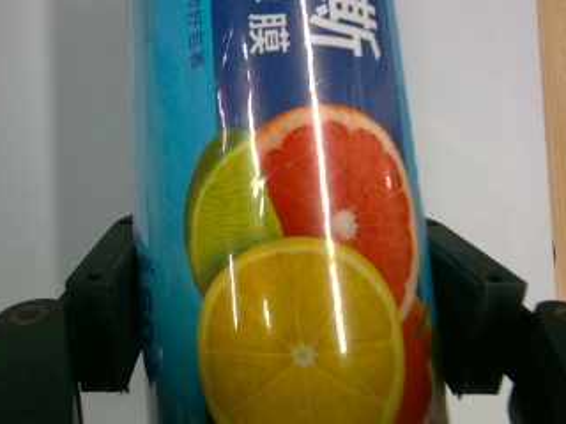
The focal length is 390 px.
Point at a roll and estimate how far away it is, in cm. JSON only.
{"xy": [290, 265], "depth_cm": 6.4}
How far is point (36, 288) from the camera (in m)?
0.191
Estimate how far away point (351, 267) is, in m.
0.065
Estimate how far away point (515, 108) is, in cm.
31.6
